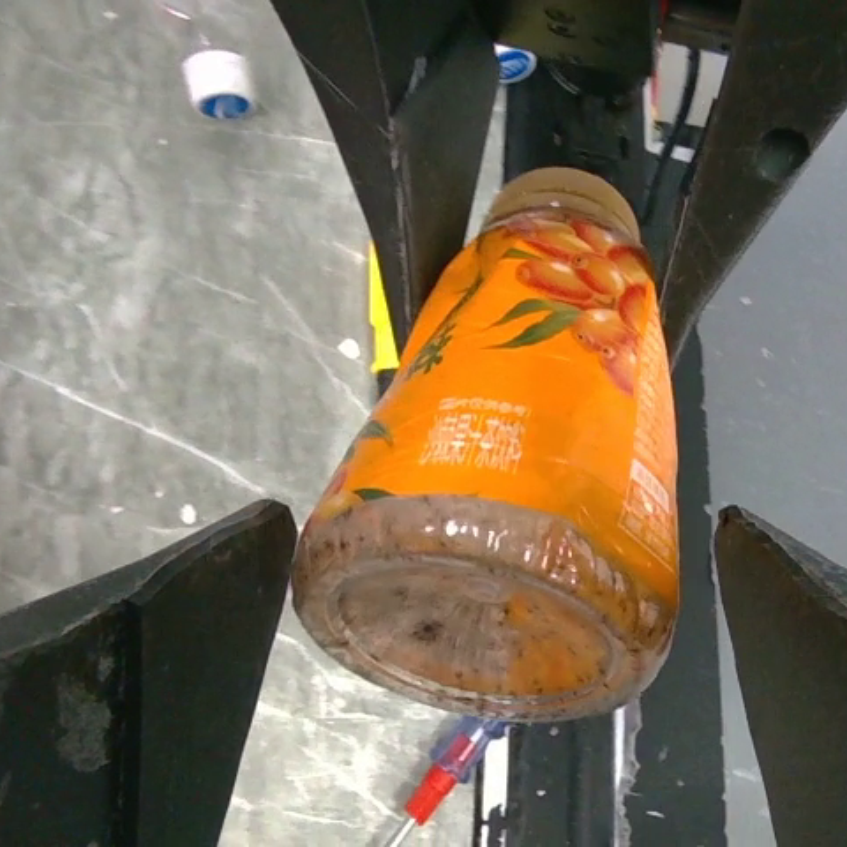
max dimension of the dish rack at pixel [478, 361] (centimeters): dish rack not visible
bottle pixel: [528, 442]
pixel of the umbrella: not visible
